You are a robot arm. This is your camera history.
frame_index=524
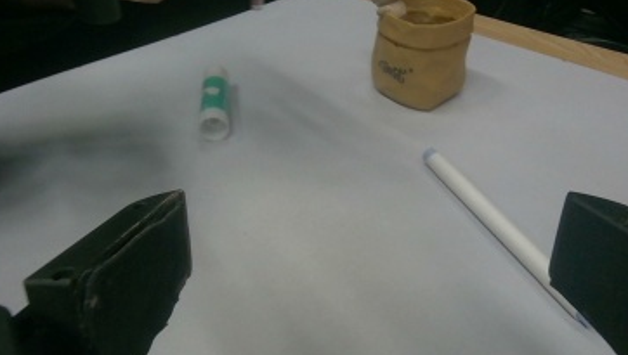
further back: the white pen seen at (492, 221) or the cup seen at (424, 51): cup
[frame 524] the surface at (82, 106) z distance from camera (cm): 40.2
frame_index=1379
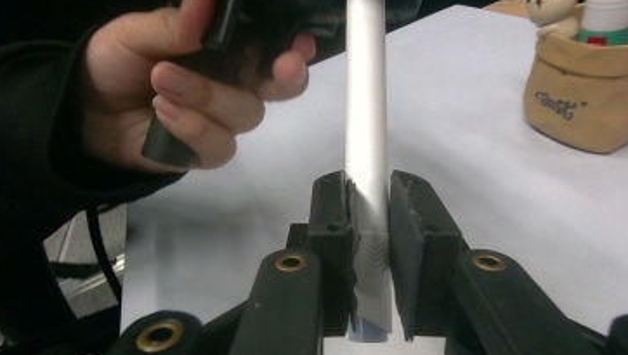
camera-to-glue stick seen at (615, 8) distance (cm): 20.2
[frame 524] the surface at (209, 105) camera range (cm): 32.6
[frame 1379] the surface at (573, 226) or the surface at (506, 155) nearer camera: surface at (573, 226)
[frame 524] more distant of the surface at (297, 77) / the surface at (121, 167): surface at (297, 77)
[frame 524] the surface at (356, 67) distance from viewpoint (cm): 40.2
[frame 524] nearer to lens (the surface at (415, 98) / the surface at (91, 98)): surface at (415, 98)
